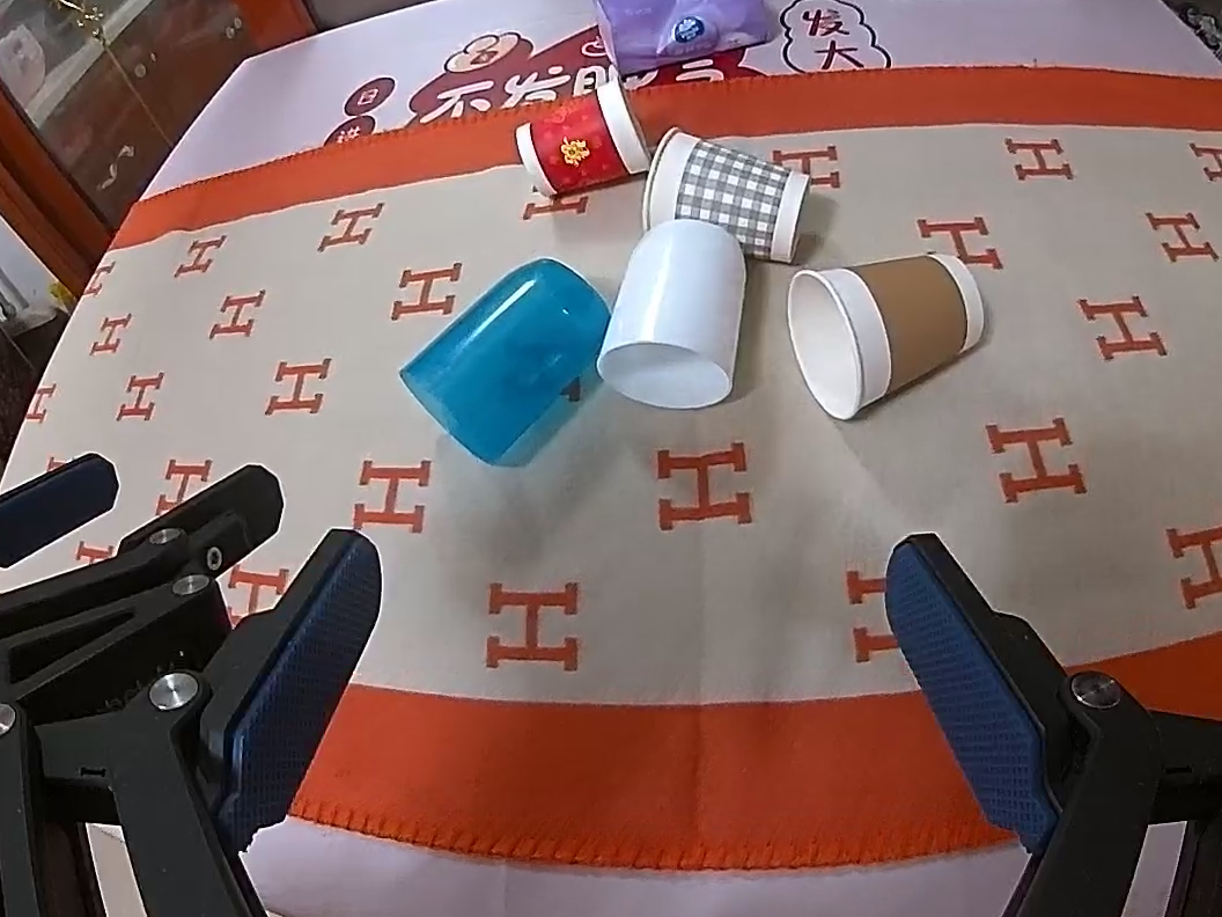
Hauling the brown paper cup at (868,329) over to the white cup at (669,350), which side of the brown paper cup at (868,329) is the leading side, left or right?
Left.
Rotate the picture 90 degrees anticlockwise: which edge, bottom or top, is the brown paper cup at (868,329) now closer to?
Top.
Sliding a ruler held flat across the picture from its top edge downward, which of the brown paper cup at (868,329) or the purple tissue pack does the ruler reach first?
The purple tissue pack.
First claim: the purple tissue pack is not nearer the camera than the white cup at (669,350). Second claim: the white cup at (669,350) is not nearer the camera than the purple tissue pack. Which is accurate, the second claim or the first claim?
The first claim.
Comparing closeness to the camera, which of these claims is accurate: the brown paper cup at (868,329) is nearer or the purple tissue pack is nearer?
The brown paper cup is nearer.
